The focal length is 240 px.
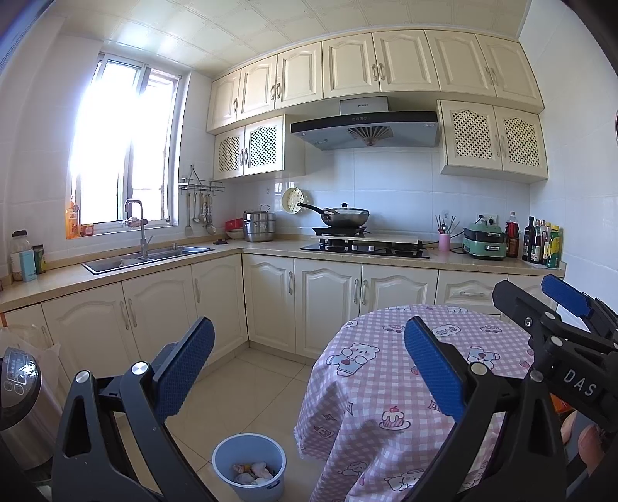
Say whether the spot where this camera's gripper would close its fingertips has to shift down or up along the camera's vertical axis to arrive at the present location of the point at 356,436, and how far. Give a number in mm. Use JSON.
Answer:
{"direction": "down", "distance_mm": 293}

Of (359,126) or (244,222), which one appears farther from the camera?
(244,222)

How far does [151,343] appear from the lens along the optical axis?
3.109 ft

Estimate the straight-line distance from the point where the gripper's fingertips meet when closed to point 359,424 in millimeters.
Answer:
334

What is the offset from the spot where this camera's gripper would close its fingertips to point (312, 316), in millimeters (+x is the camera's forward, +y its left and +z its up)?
(1291, -23, -360)

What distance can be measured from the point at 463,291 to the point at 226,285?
4.541 feet

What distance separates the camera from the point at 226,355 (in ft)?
4.800

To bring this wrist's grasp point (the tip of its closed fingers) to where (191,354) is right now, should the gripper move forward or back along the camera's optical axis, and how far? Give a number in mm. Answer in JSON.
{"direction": "back", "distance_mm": 39}

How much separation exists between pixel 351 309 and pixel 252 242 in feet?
3.223

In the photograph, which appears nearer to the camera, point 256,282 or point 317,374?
point 317,374

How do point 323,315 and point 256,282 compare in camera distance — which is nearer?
point 323,315

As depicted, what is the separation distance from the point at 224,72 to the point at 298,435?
2.555 m

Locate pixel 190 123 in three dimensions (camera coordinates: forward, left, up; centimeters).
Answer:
(163.8, 100.9, 108.8)

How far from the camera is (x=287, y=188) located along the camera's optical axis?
2.010 meters

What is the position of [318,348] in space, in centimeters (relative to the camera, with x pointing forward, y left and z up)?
(144.3, -6.1, -61.9)

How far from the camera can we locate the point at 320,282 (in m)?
1.361

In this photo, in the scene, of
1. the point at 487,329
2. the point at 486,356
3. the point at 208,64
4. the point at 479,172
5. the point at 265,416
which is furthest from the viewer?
the point at 208,64

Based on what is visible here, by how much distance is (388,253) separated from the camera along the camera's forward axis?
50.77 inches

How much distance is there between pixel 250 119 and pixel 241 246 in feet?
3.302

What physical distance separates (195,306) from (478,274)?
152.9 cm

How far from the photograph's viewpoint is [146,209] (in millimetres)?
1575

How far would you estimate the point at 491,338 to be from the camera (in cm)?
46.8

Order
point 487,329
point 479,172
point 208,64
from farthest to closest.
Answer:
point 208,64
point 479,172
point 487,329

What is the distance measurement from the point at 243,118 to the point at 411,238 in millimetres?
1520

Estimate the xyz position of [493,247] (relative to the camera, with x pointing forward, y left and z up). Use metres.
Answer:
(1.009, -0.996, 0.021)

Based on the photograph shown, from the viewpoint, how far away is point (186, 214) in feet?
5.770

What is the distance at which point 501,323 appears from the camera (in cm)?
52.9
